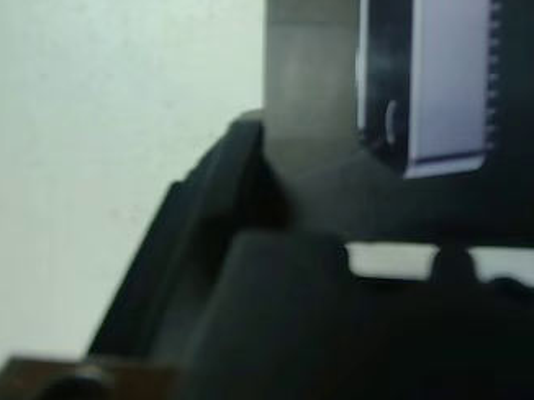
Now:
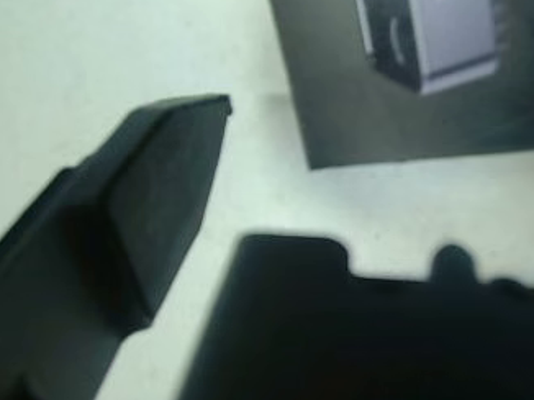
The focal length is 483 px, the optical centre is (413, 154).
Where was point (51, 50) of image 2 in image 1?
[12, 108]
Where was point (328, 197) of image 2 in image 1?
hidden
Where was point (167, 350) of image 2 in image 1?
out of view
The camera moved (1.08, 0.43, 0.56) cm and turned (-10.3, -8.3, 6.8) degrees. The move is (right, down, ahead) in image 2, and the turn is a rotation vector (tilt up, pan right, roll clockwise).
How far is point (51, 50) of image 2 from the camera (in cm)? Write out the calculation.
In image 1: (12, 108)
Lens distortion: small
Without the rotation = (12, 108) rotated by (10.3, 8.3, -6.8) degrees = (103, 68)
Disparity in x = 103 - 51 = 52 px
Pixels from centre = 103 - 413 = -310 px
Depth = (focal length * move right - pixels from centre * move ahead) / disparity = (483 * 1.08 - (-310) * 0.56) / 52 = (521.64 - (-173.6)) / 52 = 695.24 / 52 = 13.4 cm
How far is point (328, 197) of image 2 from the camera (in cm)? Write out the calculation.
In image 1: hidden, so can't triangulate
Estimated depth ~ 14.0 cm
